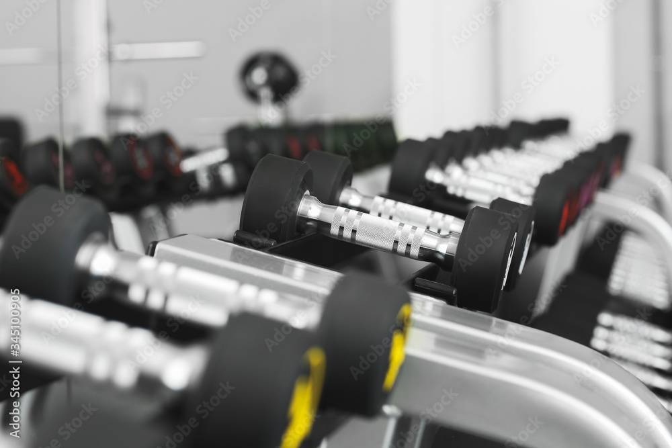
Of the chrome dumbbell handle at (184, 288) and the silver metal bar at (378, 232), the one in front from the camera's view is the chrome dumbbell handle.
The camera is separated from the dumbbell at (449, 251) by 71 centimeters.
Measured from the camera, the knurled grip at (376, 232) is 73 centimeters away.
